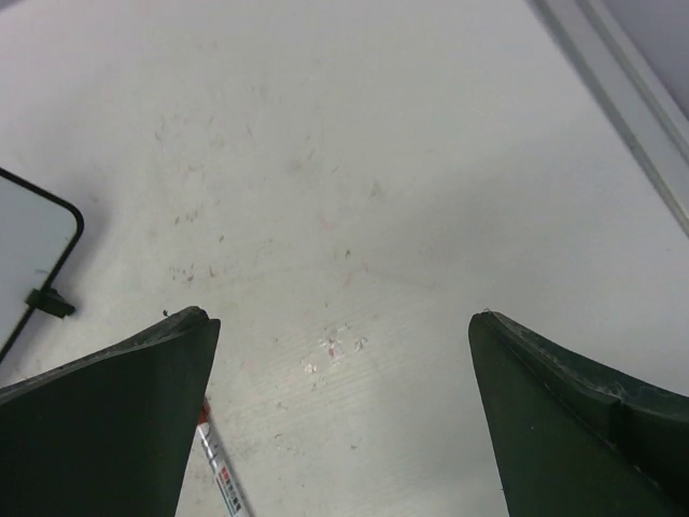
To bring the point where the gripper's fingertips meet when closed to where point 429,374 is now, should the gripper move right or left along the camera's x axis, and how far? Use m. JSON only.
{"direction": "right", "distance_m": 0.060}

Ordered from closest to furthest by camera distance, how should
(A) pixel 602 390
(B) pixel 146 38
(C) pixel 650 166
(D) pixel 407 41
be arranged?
(A) pixel 602 390 → (C) pixel 650 166 → (D) pixel 407 41 → (B) pixel 146 38

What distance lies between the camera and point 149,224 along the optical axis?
401 millimetres

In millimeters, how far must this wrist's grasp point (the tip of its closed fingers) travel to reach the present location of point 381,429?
200

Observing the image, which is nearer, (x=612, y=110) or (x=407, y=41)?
(x=612, y=110)

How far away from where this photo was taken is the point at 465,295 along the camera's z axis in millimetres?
333

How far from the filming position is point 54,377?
0.085 m

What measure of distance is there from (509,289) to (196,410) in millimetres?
253

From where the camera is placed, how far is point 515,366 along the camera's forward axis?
107 mm

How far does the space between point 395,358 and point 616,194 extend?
0.197 m

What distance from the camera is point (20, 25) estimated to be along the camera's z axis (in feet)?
1.631

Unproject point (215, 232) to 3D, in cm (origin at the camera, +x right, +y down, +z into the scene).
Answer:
(-10.6, -2.2, 38.6)

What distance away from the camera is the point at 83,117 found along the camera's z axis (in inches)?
17.58

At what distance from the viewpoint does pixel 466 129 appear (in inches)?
14.43

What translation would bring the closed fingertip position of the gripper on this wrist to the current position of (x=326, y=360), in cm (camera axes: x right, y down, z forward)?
(-1.1, 5.6, 19.1)

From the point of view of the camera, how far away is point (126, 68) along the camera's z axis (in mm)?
453

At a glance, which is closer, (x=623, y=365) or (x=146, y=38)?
(x=623, y=365)

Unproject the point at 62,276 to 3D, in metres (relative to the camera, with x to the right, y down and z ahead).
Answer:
(-0.243, 0.015, 0.404)

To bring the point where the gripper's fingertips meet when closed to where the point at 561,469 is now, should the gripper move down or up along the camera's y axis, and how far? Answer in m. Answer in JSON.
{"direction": "down", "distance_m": 0.021}

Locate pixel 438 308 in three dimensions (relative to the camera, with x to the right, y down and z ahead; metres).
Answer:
(0.068, 0.036, 0.335)

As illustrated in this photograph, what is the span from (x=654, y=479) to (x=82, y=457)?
0.084 m

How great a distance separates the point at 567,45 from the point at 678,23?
7.7cm

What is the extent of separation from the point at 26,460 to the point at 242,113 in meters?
0.386

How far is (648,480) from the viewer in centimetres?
6.0

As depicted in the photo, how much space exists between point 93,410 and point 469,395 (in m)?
0.277

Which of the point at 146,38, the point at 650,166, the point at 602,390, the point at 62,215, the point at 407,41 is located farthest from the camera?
the point at 146,38

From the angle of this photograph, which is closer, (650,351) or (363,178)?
(650,351)
